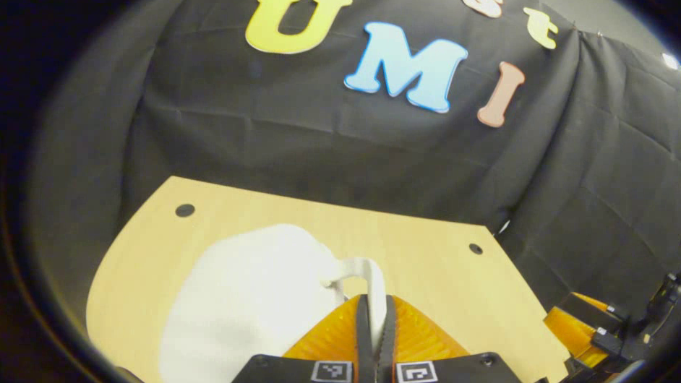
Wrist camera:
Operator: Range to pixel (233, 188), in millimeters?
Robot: That's 715 millimeters.
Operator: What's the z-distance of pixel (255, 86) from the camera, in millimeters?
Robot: Pixel (255, 86) sits about 732 millimeters away.
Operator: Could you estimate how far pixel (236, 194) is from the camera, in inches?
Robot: The camera is 27.4 inches from pixel (236, 194).
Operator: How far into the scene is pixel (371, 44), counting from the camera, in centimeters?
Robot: It's about 66.1 centimeters away.
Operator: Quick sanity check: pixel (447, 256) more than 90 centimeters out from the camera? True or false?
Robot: False.
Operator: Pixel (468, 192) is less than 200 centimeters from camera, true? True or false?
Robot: True.
